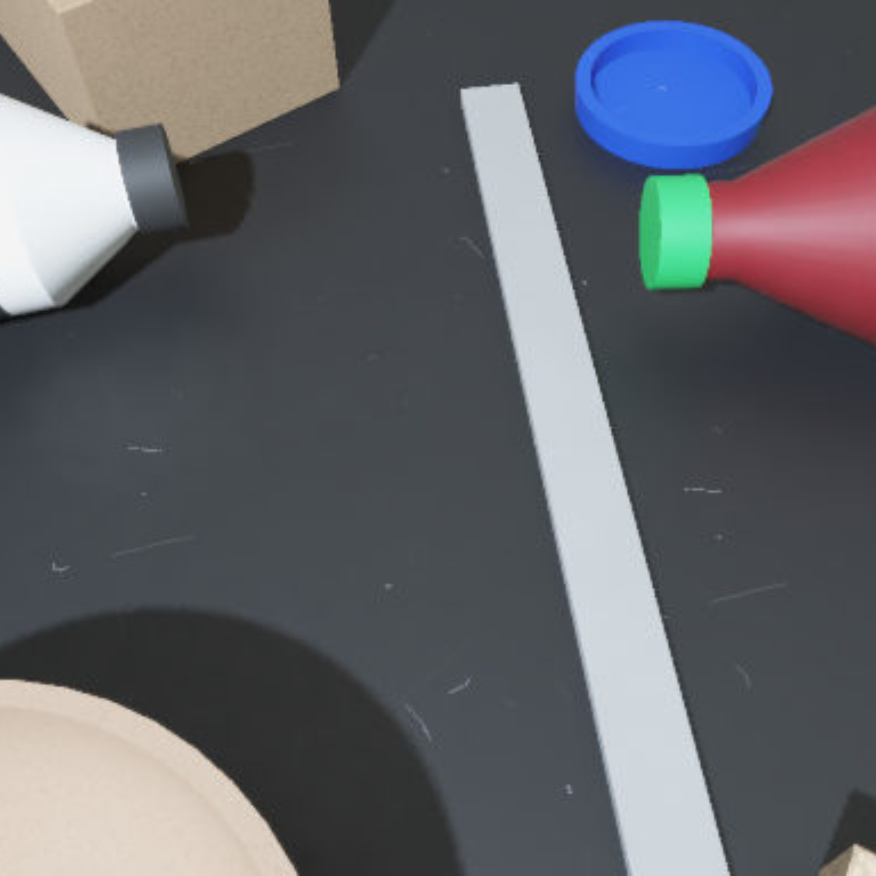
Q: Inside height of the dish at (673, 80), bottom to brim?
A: 8 mm
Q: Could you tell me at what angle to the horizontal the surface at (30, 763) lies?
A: 65 deg
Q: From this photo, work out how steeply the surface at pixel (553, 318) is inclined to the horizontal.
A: 0 deg
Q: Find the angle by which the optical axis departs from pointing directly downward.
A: 34 deg
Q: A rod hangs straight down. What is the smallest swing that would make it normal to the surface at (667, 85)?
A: 0 deg
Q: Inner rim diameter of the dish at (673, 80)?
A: 56 mm
